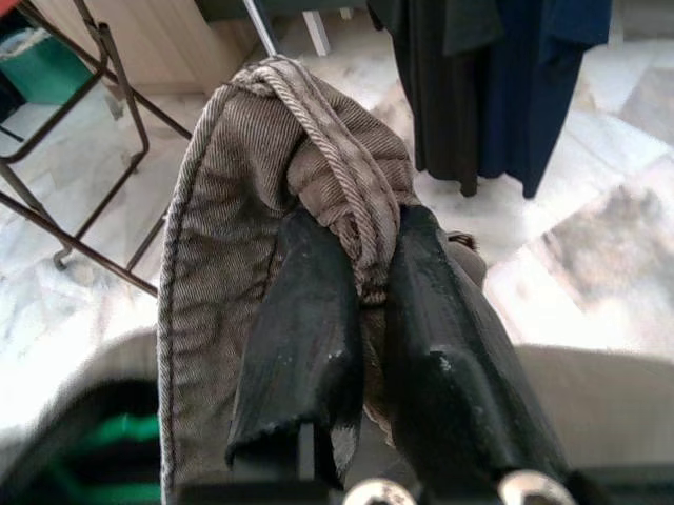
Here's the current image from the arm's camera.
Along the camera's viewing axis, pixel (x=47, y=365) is 1074 millimeters out.
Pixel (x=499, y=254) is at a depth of 886 millimeters.
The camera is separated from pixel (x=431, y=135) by 748 millimeters.
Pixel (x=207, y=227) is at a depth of 95 millimeters.
